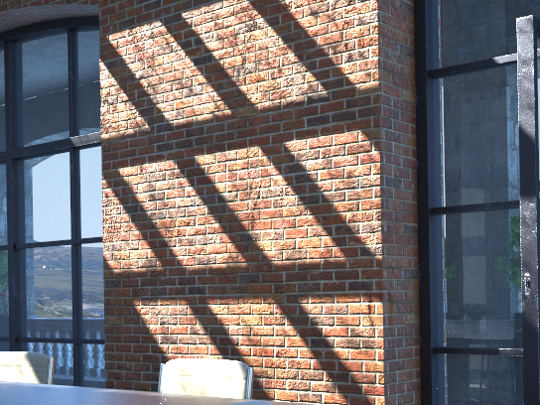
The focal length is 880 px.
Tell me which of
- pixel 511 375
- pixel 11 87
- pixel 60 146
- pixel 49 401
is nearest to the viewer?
pixel 49 401

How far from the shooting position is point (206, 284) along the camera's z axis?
19.0 ft

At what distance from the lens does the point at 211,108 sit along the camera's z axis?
5875 mm

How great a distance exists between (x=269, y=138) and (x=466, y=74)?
1245 mm

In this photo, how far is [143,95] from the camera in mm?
6319

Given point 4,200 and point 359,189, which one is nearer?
point 359,189

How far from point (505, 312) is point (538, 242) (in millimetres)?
1048

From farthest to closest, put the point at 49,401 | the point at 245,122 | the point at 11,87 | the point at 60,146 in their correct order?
the point at 11,87
the point at 60,146
the point at 245,122
the point at 49,401

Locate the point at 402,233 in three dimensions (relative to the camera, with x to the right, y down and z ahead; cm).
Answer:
(77, 18, 511)

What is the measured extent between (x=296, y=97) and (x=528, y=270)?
2000 millimetres

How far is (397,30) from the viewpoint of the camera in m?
5.23

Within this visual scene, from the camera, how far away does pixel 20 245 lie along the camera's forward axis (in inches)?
312

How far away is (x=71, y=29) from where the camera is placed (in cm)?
765

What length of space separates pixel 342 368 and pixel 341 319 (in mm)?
289

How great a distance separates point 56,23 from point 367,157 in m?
3.74

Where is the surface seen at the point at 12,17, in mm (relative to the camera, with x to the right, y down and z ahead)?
(-2159, -1540, 7730)

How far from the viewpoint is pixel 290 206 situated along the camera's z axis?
539cm

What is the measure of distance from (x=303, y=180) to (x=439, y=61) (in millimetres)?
1079

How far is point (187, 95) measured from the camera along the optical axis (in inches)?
237

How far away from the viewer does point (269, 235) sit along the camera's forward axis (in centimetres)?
548

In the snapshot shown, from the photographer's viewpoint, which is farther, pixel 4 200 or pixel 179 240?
pixel 4 200

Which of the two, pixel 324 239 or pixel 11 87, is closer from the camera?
pixel 324 239

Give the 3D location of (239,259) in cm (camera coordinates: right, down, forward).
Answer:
(-19, 36, 562)
